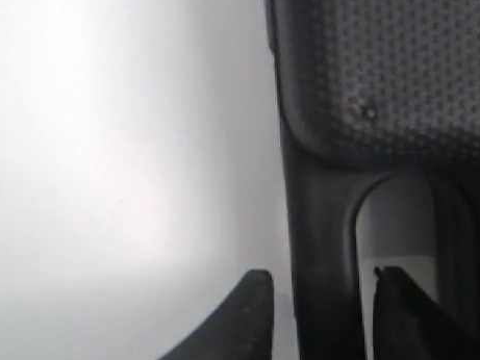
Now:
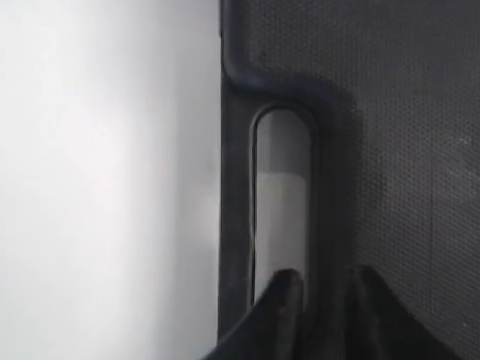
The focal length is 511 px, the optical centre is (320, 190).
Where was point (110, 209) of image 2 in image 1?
out of view
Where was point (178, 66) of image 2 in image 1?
out of view
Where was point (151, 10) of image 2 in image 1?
out of view
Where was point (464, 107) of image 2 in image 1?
out of view
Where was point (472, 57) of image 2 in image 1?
out of view
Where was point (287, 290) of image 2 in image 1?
on the gripper
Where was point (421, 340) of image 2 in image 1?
on the gripper
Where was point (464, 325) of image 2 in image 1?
out of view
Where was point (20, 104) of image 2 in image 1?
out of view
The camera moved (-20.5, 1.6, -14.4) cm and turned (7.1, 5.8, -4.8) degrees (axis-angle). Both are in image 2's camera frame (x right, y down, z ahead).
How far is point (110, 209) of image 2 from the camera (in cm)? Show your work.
Same point in image 1: out of view, so can't triangulate
Estimated depth ≈ 22.1 cm
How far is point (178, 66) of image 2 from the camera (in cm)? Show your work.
Same point in image 1: out of view, so can't triangulate
Estimated depth ≈ 22.6 cm
